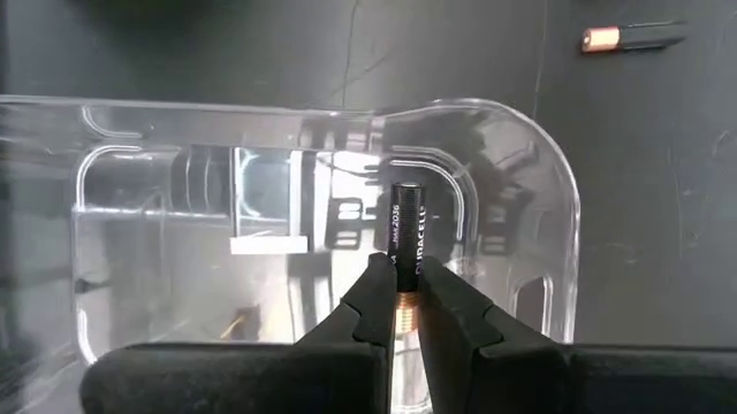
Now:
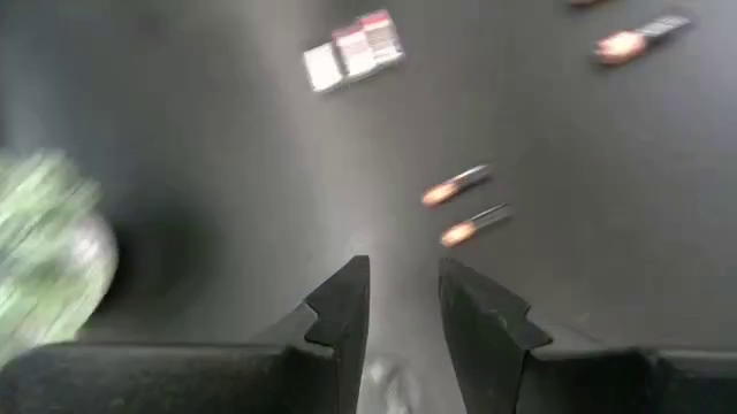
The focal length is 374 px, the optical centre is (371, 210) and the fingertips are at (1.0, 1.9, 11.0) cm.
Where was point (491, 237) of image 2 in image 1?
[640, 59]
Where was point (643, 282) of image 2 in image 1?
out of view
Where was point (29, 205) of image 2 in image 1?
out of view
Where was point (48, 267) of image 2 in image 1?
out of view
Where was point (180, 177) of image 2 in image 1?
out of view
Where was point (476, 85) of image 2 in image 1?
out of view
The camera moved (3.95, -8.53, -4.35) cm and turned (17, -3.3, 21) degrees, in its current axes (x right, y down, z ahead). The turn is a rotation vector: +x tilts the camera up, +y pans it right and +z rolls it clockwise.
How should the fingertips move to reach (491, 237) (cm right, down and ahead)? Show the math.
Match in image 1: (640, 59)
Lens distortion: small
Without the rotation = (640, 59) rotated by (-17, 3.3, -21) degrees = (594, 90)
Shift in y = 90 - 237 = -147 px
Pixels from centre = 90 - 210 = -120 px
Depth = (focal length * move down - pixels from centre * move ahead) / shift = (374 * (-8.53) - (-120) * (-4.35)) / (-147) = (-3190.22 - 522) / (-147) = -3712.22 / (-147) = 25.3 cm
Right of the camera = (x - centre x) * depth / focal length = (491 - 371) * 25.3 / 374 = 8.1 cm
Down from the camera = (y - centre y) * depth / focal length = (237 - 210) * 25.3 / 374 = 1.8 cm
From the fingertips = (right, down, depth) - fingertips = (8.1, 1.8, 25.3) - (1.0, 1.9, 11.0) = (7.1, -0.1, 14.3) cm
Between the fingers? no
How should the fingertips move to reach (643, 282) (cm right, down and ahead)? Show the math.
Match in image 1: out of view, so can't triangulate
Estimated depth ≈ 22.9 cm
Right of the camera ≈ 16.8 cm
Down from the camera ≈ 4.5 cm
From the fingertips = (right, down, depth) - fingertips = (16.8, 4.5, 22.9) - (1.0, 1.9, 11.0) = (15.8, 2.6, 11.9) cm
Between the fingers? no
